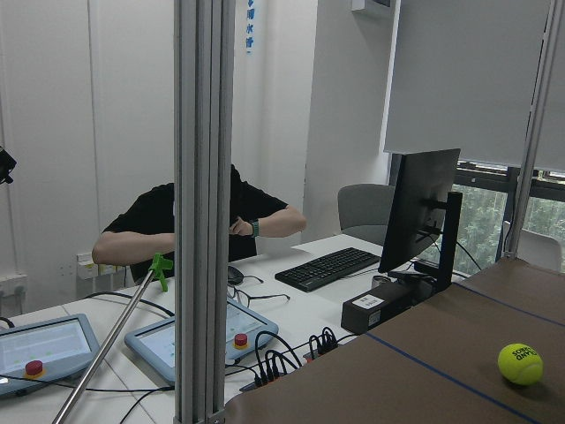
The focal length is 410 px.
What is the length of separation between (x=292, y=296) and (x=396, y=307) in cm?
30.2

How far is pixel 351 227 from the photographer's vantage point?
7.669ft

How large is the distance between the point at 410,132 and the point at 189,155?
267.4 centimetres

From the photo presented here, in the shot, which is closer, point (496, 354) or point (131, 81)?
point (496, 354)

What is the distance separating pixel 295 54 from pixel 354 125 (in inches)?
24.95

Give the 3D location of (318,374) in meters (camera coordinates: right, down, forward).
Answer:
(0.061, 0.275, 0.703)

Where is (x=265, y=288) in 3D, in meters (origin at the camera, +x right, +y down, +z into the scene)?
(-0.053, 0.231, 1.264)

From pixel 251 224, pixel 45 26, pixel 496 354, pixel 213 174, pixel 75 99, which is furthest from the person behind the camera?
pixel 75 99

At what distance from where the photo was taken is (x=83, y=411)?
0.72 metres

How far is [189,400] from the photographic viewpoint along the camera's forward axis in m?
0.53

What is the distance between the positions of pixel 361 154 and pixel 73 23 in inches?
72.58

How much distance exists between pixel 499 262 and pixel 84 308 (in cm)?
124.3

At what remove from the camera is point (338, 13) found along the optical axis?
2337 mm

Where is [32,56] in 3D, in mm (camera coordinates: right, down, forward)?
(-1152, -721, 1875)

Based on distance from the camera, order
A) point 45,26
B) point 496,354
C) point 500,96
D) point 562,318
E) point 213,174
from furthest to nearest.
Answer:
1. point 500,96
2. point 45,26
3. point 562,318
4. point 496,354
5. point 213,174

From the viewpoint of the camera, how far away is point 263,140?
2.58 metres

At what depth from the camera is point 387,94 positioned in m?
2.94

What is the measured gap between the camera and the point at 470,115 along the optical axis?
102.66 inches

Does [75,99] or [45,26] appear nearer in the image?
[45,26]

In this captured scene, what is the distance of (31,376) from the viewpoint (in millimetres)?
771

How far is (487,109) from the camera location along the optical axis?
2.53 meters

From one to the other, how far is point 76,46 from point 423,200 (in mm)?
1806

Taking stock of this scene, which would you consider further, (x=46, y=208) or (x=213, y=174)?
(x=46, y=208)
